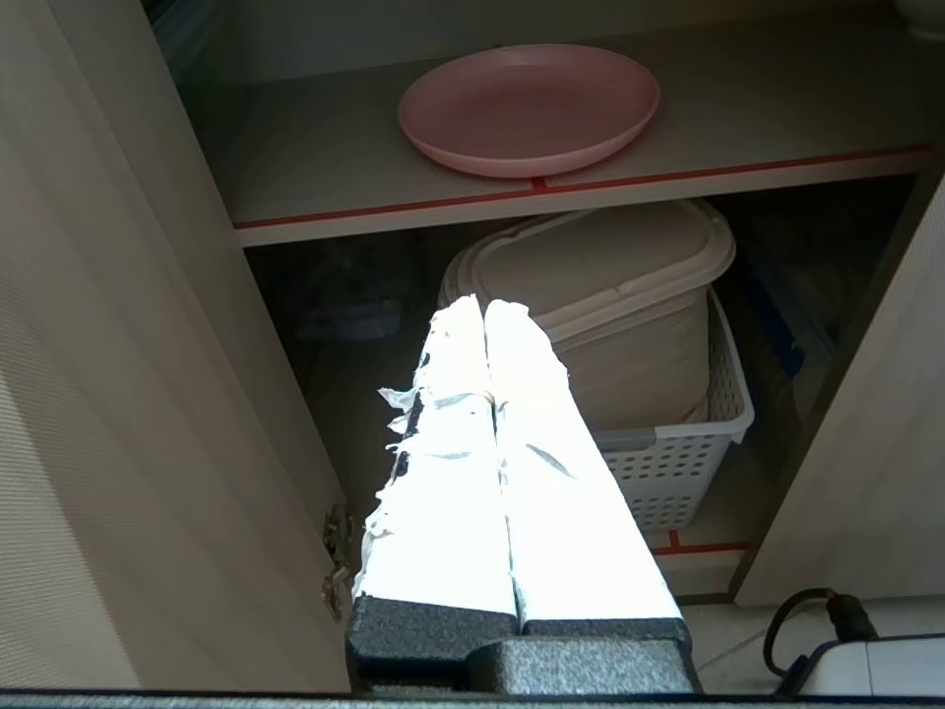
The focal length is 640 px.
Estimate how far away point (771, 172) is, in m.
0.43
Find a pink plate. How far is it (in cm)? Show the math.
Pixel: (522, 111)
Edge pixels: (399, 119), (658, 102)
Span in pixels = sqrt((658 - 399)**2 + (119 - 102)**2) = 260 px
Actual span ~ 19.6 cm
Depth = focal length * actual span / span in pixels = 640 * 19.6 / 260 = 48.2 cm
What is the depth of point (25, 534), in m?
0.24
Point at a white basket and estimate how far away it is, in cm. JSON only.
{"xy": [661, 459], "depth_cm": 58.9}
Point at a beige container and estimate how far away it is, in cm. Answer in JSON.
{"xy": [609, 272], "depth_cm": 52.0}
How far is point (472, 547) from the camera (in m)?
0.07
